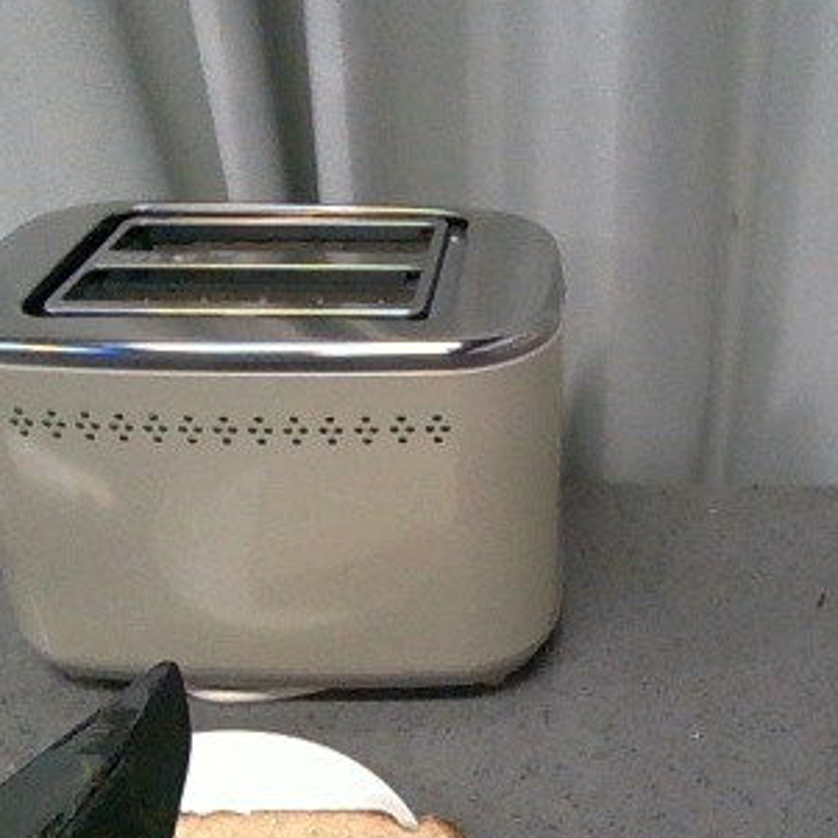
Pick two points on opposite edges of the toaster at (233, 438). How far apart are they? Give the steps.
Physical size ≈ 22.2 cm
Opposite edges: (233, 204), (233, 689)
Size in the image = 689 - 204 = 485 px
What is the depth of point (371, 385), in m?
0.409
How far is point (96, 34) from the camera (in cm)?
53.9
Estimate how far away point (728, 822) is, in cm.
44.0
